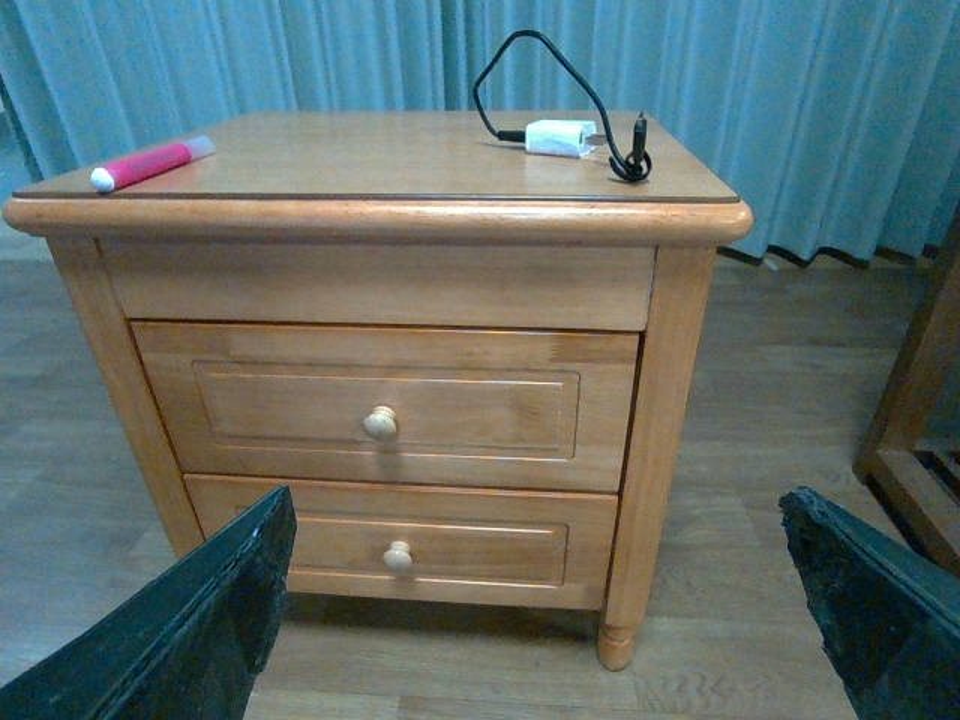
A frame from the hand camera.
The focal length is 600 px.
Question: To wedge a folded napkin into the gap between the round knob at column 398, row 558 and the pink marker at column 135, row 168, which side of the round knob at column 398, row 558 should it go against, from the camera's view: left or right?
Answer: left

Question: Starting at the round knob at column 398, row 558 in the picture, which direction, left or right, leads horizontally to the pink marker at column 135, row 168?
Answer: left

